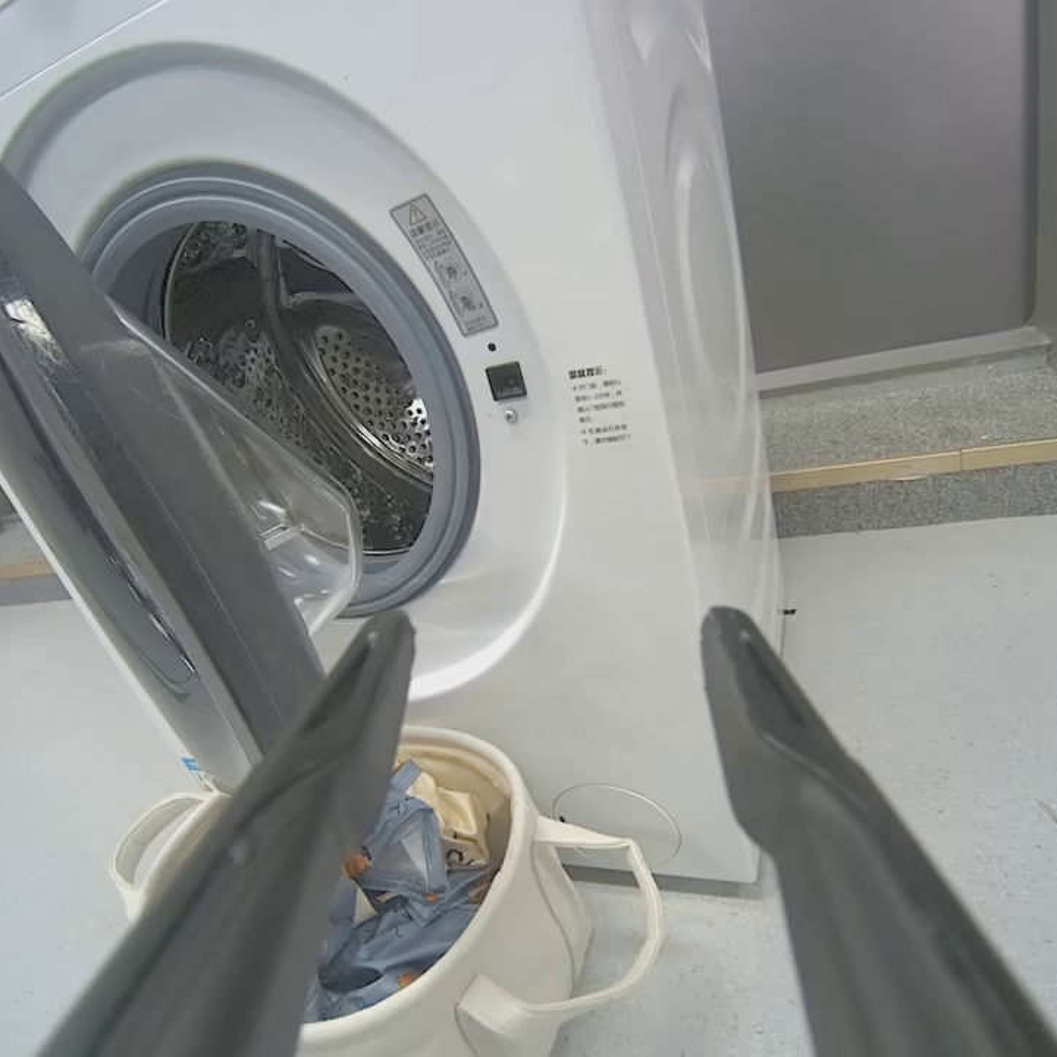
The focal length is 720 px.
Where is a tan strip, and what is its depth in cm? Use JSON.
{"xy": [924, 464], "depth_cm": 101.7}
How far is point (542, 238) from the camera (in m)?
0.39
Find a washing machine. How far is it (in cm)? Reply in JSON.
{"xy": [389, 195], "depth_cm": 42.1}
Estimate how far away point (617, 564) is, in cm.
47.9
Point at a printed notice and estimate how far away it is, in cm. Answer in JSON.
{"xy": [435, 244], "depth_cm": 42.7}
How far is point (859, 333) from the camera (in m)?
1.27
